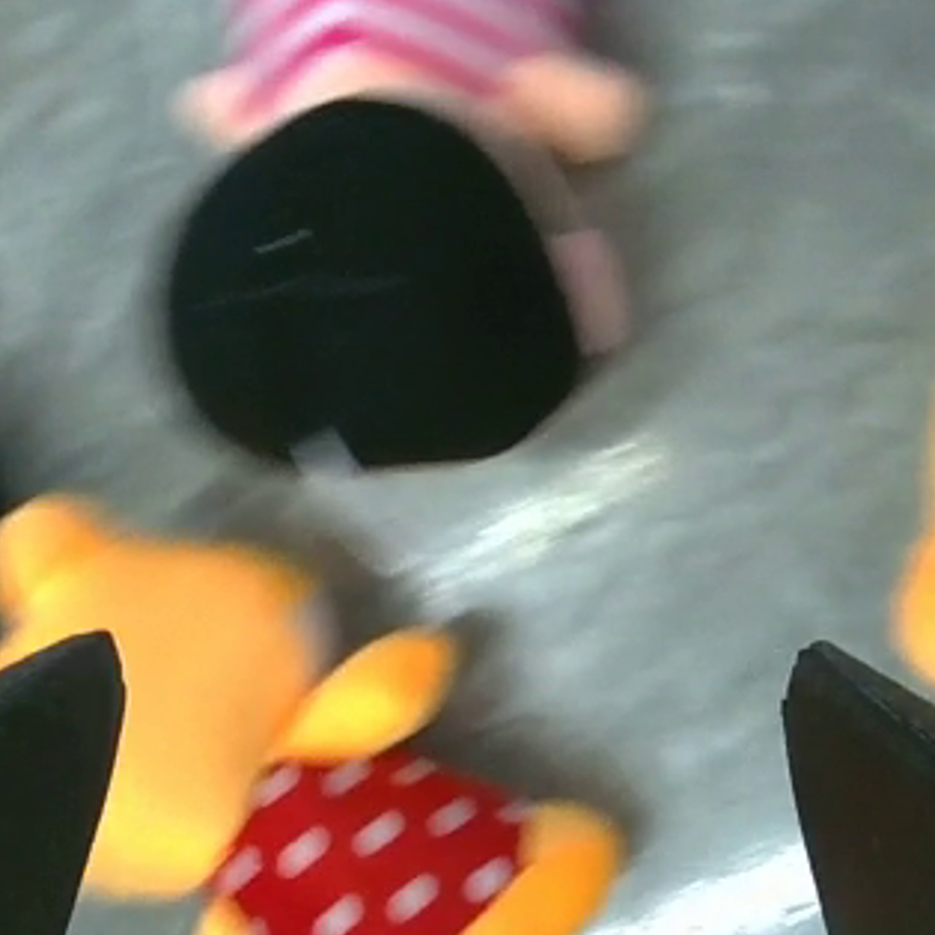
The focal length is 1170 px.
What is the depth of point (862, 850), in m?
0.120
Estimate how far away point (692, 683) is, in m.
0.332
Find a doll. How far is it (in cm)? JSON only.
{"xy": [388, 293], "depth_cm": 26.3}
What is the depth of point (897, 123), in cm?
30.1
